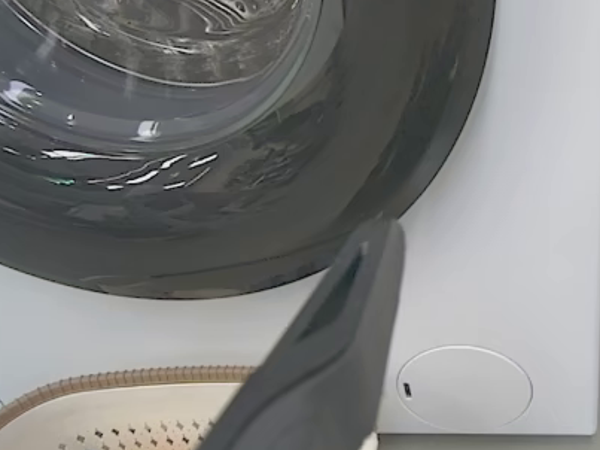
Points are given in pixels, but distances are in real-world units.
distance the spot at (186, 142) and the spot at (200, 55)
0.056 meters
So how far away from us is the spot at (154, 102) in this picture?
0.533 meters
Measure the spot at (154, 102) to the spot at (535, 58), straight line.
0.261 meters
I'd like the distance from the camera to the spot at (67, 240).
0.540 meters
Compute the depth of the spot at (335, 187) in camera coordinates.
0.447 meters
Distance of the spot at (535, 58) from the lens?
0.396 meters
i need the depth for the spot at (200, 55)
0.505 meters
